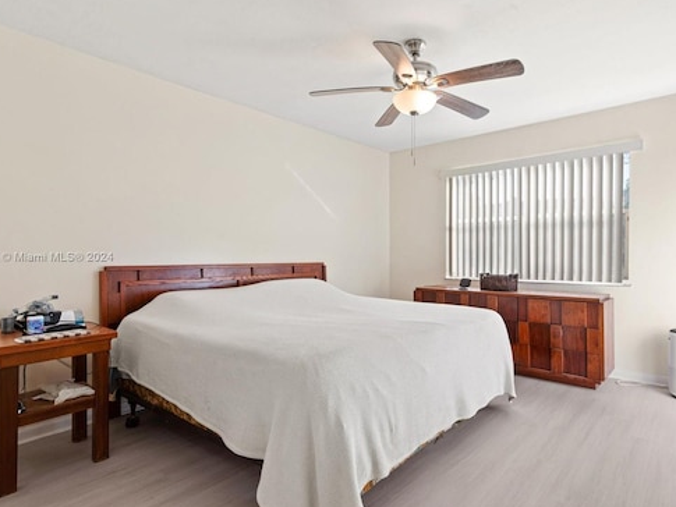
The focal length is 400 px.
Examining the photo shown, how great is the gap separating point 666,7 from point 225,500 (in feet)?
11.4

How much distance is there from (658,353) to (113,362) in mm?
4432

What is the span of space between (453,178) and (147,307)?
3.58 m

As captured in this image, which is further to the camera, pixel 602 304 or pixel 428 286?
pixel 428 286

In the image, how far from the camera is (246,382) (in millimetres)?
1944

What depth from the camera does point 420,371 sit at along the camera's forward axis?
2.15 meters

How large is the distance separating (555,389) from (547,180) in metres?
2.11

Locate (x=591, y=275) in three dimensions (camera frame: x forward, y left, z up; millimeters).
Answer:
(3743, -2541, -218)

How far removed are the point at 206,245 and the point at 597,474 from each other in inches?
129

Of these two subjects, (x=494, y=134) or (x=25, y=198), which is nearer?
(x=25, y=198)

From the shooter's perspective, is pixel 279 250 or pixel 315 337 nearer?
pixel 315 337

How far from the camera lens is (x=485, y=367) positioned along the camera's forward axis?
8.81 feet

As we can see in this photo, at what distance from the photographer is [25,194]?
9.12 feet

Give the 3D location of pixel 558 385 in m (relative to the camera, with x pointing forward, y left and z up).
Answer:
(3.42, -2.00, -1.20)

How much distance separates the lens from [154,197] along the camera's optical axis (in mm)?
3340

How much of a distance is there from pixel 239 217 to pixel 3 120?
1697 millimetres

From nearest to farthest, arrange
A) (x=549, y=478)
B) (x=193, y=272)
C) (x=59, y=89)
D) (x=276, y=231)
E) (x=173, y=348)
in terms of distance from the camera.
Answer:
(x=549, y=478) < (x=173, y=348) < (x=59, y=89) < (x=193, y=272) < (x=276, y=231)

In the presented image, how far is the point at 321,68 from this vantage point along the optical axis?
9.88 feet

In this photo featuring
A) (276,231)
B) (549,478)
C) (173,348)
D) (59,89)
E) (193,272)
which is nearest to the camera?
(549,478)

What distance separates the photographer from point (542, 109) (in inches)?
144

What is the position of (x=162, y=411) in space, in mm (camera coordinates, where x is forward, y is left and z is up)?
(2633, 1079, -993)

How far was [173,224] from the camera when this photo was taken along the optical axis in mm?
3450

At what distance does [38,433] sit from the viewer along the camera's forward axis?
2.83m
